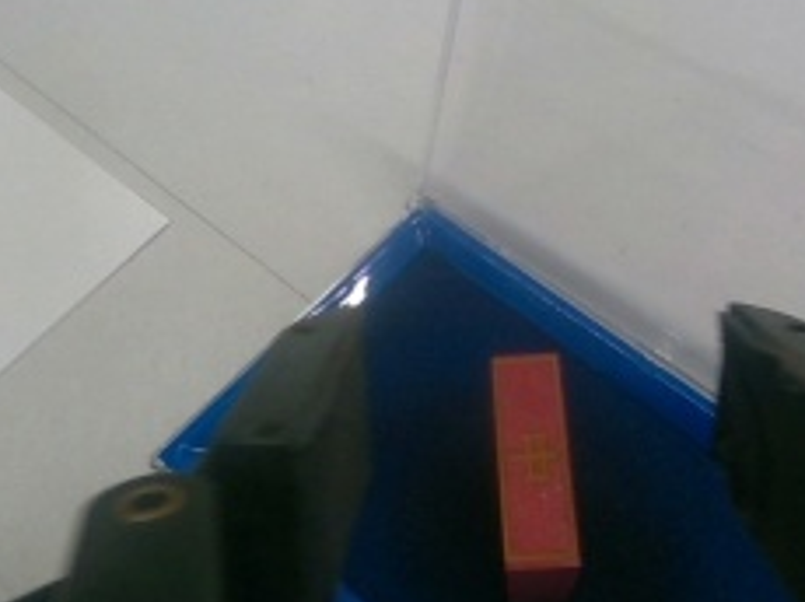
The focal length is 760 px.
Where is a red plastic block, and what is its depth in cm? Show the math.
Location: (533, 474)
Endpoints: (502, 484), (572, 478)
Size in the image = sqrt((572 - 502)^2 + (484 - 478)^2) = 70 px
Physical size ≈ 1.0 cm
Distance from the camera = focal length * physical size / size in the image = 760 * 1.0 / 70 = 10.9 cm
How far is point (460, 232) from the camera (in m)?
0.176
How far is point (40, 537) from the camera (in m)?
0.169
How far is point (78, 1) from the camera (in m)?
0.253
